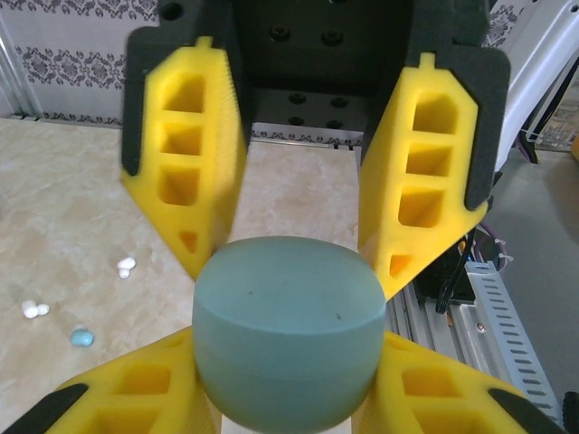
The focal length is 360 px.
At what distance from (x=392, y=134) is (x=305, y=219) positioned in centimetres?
43.4

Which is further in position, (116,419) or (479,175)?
(479,175)

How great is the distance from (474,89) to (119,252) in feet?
1.502

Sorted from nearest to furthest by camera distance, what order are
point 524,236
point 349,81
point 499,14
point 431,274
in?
point 349,81 → point 431,274 → point 524,236 → point 499,14

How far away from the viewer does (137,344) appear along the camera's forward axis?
369 millimetres

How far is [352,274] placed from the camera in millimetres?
73

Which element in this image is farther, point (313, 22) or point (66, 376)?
point (66, 376)

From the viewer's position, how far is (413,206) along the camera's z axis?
9.6 centimetres

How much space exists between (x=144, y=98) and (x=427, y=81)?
0.233ft

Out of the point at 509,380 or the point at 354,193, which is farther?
the point at 354,193

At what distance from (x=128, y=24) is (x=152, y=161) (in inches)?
26.75

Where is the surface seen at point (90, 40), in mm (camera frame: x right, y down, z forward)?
(-358, -334, 654)

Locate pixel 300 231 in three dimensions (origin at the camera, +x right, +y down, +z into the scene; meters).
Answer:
(0.024, 0.017, 0.503)

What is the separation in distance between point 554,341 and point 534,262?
12.3cm

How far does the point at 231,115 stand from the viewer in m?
0.103

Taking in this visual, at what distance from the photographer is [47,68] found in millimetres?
696

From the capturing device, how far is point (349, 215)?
535mm

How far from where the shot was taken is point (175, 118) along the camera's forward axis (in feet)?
0.296

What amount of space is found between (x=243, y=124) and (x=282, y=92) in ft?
0.068

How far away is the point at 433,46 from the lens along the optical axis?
0.285ft

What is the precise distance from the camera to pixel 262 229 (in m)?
0.503

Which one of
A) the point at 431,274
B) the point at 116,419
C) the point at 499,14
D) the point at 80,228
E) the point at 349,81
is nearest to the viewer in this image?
the point at 116,419

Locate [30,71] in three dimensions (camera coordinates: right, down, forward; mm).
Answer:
(-507, -297, 704)
